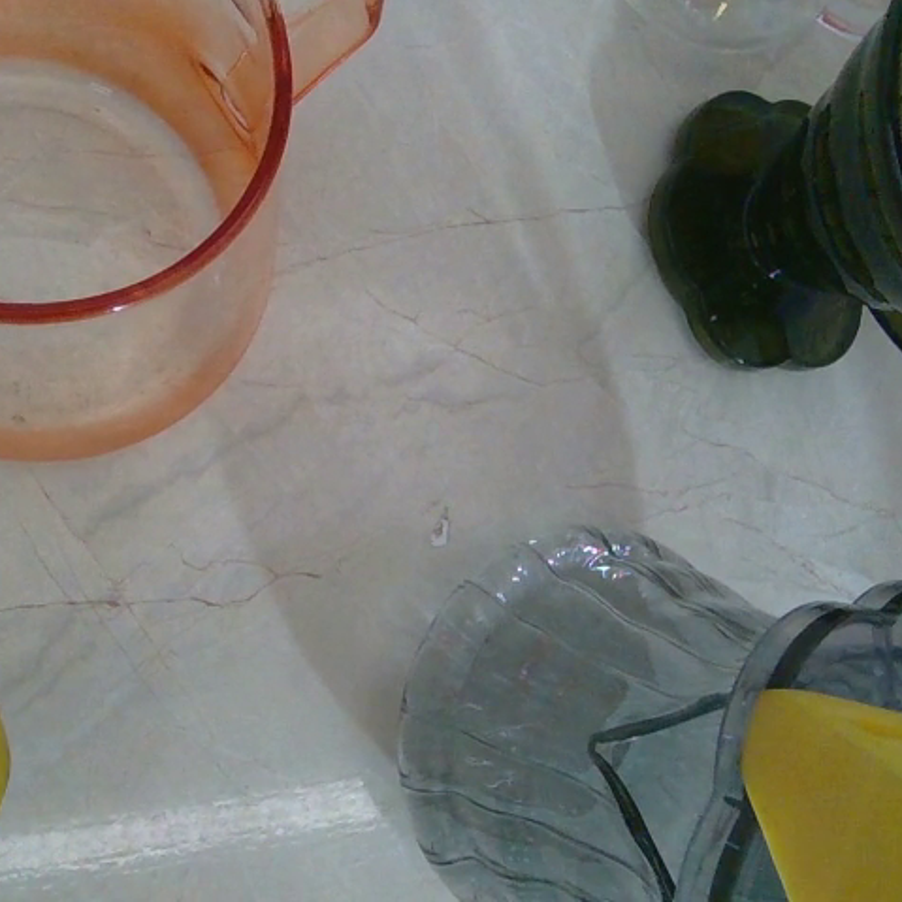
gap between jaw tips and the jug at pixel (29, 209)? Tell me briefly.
Around 0.147 meters, I'd say.
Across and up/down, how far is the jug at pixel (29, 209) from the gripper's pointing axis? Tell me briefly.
It's 0.080 meters left and 0.048 meters up.
